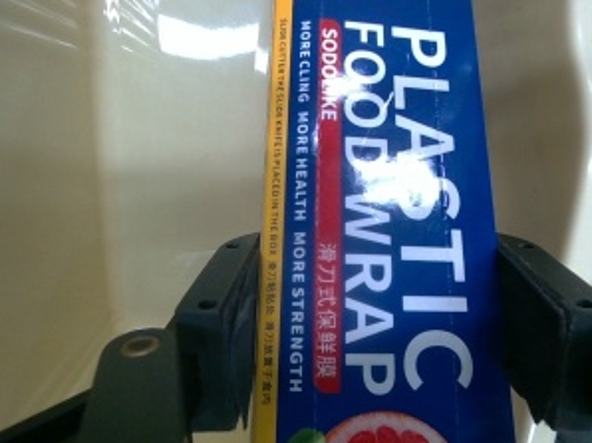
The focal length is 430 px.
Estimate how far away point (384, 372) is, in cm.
8.2
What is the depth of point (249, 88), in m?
0.216
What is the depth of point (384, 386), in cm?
8.1
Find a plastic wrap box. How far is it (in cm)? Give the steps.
Location: (388, 247)
Endpoints: (285, 238), (495, 238)
Apparent span = 495 − 285 = 210 px
True span ≈ 4.4 cm
Depth = focal length × true span ÷ apparent span = 430 × 4.4 ÷ 210 = 9.0 cm
